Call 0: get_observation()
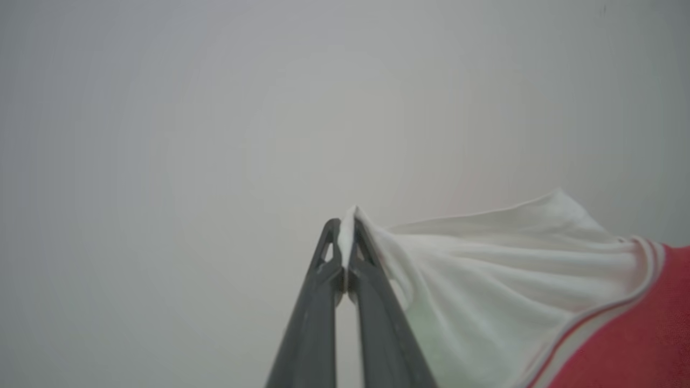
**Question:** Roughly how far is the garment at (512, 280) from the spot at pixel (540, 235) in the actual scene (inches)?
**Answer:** The distance of the garment at (512, 280) from the spot at pixel (540, 235) is about 2 in.

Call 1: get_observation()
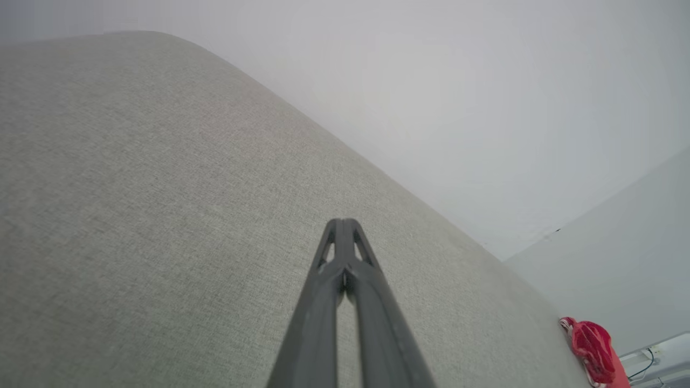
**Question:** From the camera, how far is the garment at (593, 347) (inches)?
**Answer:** The garment at (593, 347) appears at a camera distance of 17 in.

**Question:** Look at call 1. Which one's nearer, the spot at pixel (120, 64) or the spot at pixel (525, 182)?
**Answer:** Comparing the spot at pixel (120, 64) and the spot at pixel (525, 182), the smaller distance from the camera belongs to the spot at pixel (120, 64).

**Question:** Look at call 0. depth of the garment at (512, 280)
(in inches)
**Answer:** Along the camera's viewing axis, the garment at (512, 280) is 9 in out.

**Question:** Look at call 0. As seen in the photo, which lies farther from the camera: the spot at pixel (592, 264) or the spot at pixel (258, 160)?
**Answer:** Of the pair the spot at pixel (592, 264) and the spot at pixel (258, 160), the one farther out is the spot at pixel (258, 160).

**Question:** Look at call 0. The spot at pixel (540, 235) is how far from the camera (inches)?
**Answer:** The photo places the spot at pixel (540, 235) at a depth of 9 in.

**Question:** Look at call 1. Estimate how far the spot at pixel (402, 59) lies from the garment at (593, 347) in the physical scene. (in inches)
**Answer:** The estimated distance from the spot at pixel (402, 59) to the garment at (593, 347) is 25 in.

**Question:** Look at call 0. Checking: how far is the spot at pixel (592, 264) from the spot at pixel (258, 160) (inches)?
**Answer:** The spot at pixel (258, 160) lies at a distance from the spot at pixel (592, 264) of about 16 in.

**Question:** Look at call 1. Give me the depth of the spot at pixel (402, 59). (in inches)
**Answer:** From where the picture was taken, the spot at pixel (402, 59) is about 21 in away.

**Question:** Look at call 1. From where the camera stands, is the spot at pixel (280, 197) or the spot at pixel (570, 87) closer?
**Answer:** Of the spot at pixel (570, 87) and the spot at pixel (280, 197), the one nearer the lens is the spot at pixel (280, 197).

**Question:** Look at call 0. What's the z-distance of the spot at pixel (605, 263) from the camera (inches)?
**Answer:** The depth of the spot at pixel (605, 263) is 9 in.

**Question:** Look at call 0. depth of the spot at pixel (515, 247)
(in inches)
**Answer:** The photo places the spot at pixel (515, 247) at a depth of 9 in.

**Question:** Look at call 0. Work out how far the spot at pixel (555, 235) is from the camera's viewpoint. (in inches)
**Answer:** The camera's distance to the spot at pixel (555, 235) comes out to 9 in.

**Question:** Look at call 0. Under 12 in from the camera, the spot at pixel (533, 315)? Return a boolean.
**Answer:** true

